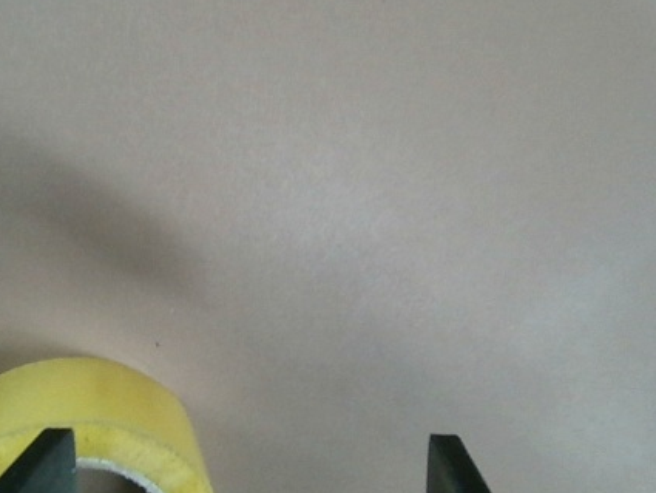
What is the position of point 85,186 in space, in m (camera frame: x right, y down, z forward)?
(-0.090, -0.022, 0.217)

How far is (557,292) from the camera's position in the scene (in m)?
0.31

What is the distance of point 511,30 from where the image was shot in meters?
0.27

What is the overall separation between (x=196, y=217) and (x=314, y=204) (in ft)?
0.16

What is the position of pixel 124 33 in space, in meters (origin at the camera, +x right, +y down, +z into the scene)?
(-0.073, -0.077, 0.209)

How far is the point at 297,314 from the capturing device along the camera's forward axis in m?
0.26

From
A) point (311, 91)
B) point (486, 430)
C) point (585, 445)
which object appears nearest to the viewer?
point (311, 91)

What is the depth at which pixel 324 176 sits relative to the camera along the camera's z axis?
25.1cm

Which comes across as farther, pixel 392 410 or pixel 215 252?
pixel 392 410

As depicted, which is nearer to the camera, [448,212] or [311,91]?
[311,91]

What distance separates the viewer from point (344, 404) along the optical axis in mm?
282

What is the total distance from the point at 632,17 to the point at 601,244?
0.11 metres

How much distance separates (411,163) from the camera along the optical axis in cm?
26.4

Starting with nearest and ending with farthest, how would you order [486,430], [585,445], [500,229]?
[500,229], [486,430], [585,445]

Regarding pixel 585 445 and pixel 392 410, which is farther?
pixel 585 445

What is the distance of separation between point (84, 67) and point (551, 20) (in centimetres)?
20.1

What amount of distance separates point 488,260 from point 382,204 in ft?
0.21

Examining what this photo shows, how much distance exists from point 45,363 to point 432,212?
17.5 centimetres

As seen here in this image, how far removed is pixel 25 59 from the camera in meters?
0.20

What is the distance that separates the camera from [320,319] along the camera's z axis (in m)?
0.27

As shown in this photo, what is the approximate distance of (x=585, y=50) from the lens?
0.28 meters

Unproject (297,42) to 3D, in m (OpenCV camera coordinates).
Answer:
(-0.012, -0.080, 0.233)

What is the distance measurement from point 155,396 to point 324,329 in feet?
0.26
